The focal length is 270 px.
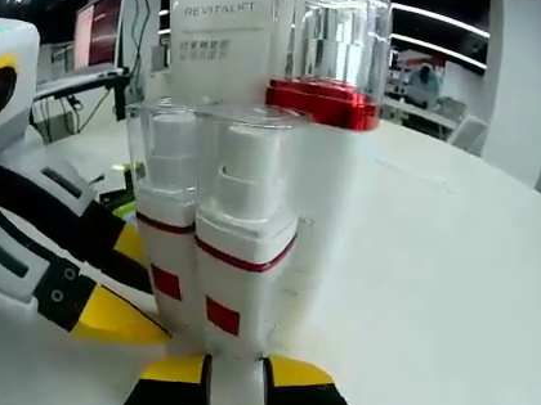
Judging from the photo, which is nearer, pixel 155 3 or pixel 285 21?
pixel 285 21

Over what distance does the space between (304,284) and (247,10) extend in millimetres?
111

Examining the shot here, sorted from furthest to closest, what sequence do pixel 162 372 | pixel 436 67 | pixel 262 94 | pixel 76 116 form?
pixel 436 67 > pixel 76 116 > pixel 262 94 > pixel 162 372

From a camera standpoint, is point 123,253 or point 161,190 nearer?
point 161,190

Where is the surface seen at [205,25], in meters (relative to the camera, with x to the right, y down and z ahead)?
(-0.024, -0.075, 0.094)

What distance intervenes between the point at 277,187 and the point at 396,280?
0.571 feet

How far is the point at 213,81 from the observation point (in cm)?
10.2

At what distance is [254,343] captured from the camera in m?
0.10

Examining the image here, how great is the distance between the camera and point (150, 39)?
352.3 centimetres

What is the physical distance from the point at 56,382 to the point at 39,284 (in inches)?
2.80

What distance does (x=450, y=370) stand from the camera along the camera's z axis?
125mm

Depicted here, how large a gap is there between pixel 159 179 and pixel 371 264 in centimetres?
19.0

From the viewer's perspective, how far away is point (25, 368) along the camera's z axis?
86 millimetres

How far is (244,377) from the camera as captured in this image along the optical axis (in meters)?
0.12

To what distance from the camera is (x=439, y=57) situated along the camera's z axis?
13.869ft

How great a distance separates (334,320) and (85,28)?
95.7cm

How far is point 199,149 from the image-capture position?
7.6cm

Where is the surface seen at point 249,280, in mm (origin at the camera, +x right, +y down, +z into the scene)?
(-6, 23, 77)

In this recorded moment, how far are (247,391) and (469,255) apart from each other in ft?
0.90

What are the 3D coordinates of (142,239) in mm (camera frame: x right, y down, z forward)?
(-49, 14, 96)

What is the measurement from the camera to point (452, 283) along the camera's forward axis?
0.659ft

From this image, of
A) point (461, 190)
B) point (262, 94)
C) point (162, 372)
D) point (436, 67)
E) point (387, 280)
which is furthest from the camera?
point (436, 67)
